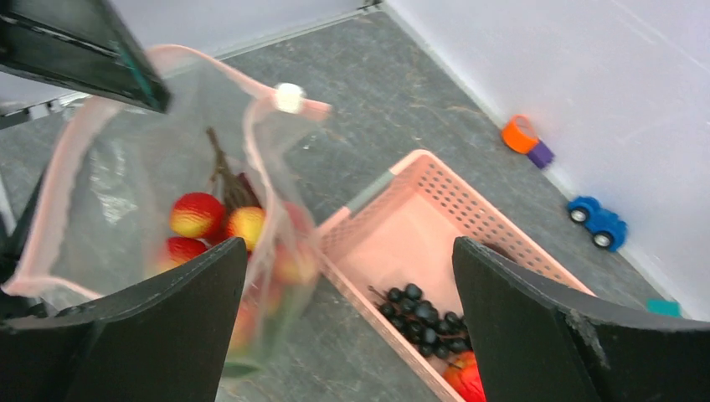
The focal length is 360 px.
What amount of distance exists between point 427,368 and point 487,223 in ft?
0.670

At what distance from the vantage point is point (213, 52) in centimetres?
64.9

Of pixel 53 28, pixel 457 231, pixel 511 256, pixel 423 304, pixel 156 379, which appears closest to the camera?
pixel 156 379

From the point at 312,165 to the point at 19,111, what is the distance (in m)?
0.450

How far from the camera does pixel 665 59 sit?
435mm

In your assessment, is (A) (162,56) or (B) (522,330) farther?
(A) (162,56)

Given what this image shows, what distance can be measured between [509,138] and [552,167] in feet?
0.294

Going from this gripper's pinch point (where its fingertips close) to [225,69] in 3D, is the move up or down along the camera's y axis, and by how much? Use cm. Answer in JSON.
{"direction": "up", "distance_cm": 9.7}

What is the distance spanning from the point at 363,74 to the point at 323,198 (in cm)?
26.8

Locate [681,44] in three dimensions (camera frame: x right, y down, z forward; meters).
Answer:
(0.380, -0.182, 0.416)

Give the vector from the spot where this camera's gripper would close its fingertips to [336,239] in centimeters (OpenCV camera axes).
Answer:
(-1.9, 3.0, 30.9)

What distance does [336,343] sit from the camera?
1.436ft

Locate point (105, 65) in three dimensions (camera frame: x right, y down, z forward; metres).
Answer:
(-0.133, -0.074, 0.193)

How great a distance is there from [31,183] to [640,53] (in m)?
0.807

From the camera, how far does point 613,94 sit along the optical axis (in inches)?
19.61

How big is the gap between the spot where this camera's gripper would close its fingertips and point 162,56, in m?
0.164

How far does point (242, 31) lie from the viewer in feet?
2.268

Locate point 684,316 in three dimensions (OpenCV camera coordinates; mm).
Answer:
(487, 167, 528)

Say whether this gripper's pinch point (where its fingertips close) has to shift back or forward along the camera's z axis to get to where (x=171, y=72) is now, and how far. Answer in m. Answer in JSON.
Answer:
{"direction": "forward", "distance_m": 0.069}

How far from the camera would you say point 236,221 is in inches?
10.59

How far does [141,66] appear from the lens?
199 millimetres

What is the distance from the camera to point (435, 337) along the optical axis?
0.423 m

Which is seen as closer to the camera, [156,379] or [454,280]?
[156,379]

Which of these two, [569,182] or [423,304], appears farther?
[569,182]

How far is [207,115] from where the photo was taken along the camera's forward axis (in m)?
0.248

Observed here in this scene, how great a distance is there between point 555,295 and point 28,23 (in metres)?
0.248

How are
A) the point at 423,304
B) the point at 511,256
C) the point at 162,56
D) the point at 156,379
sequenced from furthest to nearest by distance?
the point at 511,256 > the point at 423,304 > the point at 162,56 > the point at 156,379
